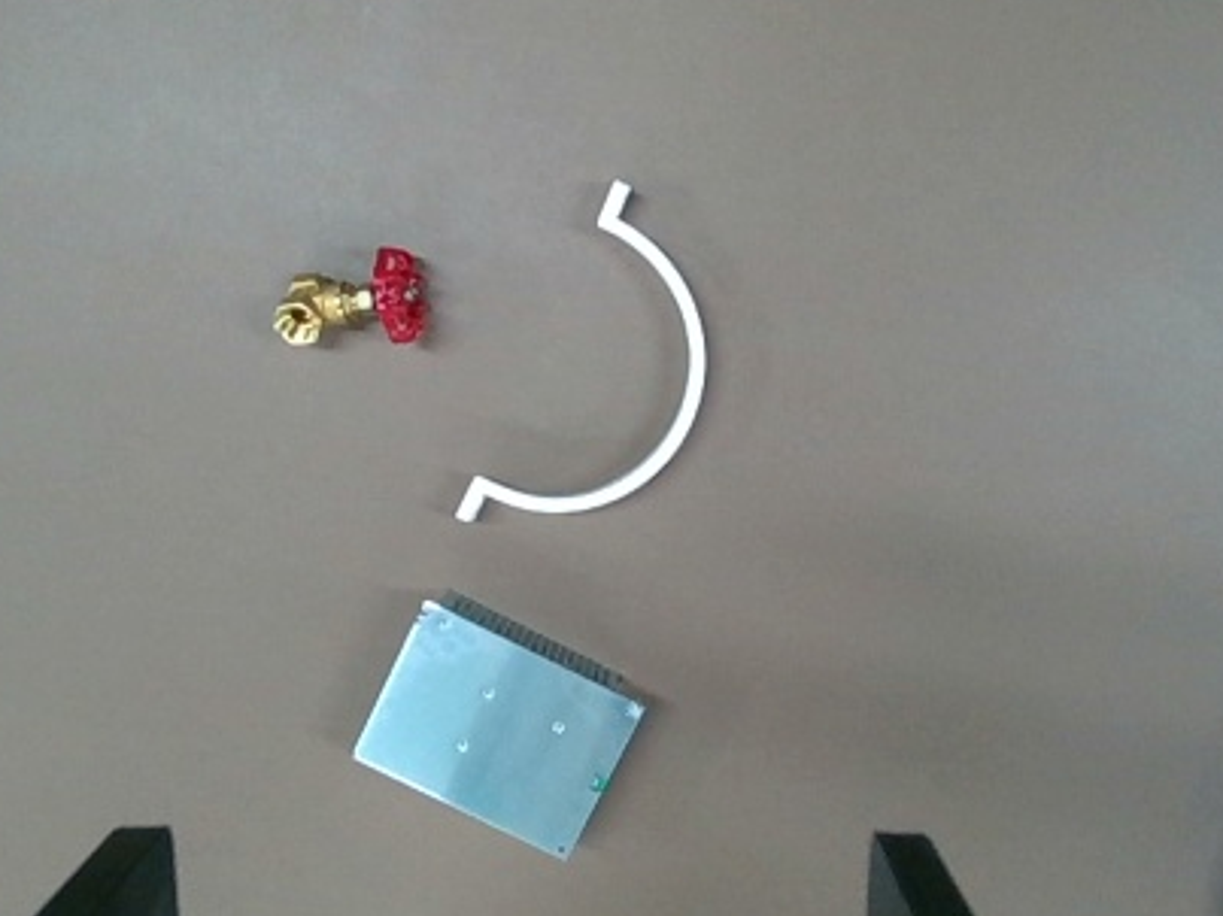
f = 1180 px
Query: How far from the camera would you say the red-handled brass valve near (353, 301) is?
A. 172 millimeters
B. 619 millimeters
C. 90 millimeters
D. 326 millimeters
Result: B
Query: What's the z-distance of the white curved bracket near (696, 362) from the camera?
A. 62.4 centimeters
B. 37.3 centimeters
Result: A
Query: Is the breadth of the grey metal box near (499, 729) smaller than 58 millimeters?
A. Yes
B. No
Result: B
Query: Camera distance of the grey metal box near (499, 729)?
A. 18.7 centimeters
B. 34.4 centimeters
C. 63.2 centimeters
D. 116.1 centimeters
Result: C
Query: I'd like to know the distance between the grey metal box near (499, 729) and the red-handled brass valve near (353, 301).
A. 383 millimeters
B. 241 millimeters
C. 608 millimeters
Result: B
